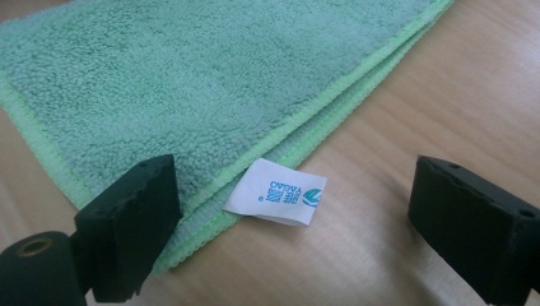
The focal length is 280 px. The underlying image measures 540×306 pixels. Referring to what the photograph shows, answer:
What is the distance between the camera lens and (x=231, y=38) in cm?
12.4

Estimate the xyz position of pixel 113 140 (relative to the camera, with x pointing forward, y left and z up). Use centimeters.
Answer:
(9.9, 5.6, 0.4)

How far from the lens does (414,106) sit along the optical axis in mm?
120

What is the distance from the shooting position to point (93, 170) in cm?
9.5

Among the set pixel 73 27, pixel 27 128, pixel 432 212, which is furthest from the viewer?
pixel 73 27

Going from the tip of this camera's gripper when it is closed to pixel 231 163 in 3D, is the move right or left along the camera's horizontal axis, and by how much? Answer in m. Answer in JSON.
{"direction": "left", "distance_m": 0.022}

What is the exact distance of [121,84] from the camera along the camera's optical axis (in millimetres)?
111

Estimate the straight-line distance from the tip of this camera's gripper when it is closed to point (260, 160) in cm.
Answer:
2.1

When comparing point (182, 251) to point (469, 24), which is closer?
point (182, 251)

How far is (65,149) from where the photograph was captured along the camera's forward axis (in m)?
0.099

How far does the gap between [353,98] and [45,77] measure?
128 millimetres

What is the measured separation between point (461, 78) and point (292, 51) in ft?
0.261

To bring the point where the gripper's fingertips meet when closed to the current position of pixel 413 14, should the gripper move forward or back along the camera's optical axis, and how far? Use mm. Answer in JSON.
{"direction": "forward", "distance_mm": 23}

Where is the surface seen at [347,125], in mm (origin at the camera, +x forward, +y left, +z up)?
(116, -32, 11)

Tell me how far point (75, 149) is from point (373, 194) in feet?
0.359

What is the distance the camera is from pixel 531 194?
102mm

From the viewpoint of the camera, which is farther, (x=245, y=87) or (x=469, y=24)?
(x=469, y=24)

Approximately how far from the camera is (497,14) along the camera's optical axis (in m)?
0.145

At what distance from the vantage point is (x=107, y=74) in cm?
11.4

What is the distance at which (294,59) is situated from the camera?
0.116 meters

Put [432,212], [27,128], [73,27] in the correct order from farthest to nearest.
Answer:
1. [73,27]
2. [27,128]
3. [432,212]

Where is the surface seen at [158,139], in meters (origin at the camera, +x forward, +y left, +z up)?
(0.099, 0.040, 0.005)

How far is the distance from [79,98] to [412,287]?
0.138m

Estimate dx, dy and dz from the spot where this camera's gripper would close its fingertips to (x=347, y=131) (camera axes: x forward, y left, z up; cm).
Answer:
(0.3, -2.3, 1.5)

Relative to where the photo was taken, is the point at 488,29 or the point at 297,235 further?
the point at 488,29

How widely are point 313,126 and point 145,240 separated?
0.072 metres

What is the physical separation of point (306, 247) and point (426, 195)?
4.1 cm
